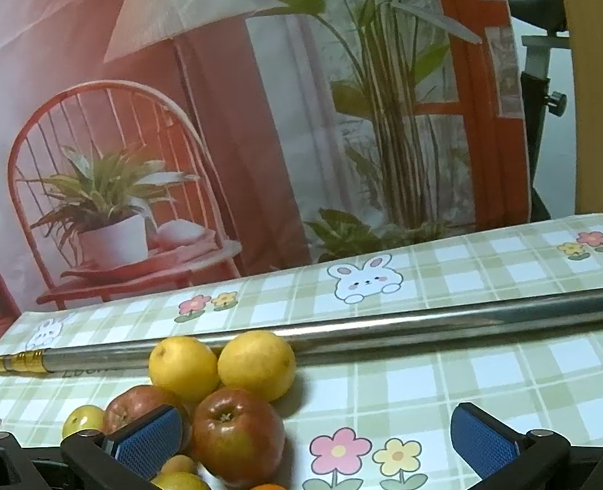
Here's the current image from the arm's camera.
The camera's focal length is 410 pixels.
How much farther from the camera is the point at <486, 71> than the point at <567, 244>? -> 6.3 inches
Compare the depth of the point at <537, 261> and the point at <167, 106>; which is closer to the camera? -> The point at <537, 261>
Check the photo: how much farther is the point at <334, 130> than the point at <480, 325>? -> 12.7 inches
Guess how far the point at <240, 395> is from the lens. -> 9.8 inches
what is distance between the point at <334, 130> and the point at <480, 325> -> 16.1 inches
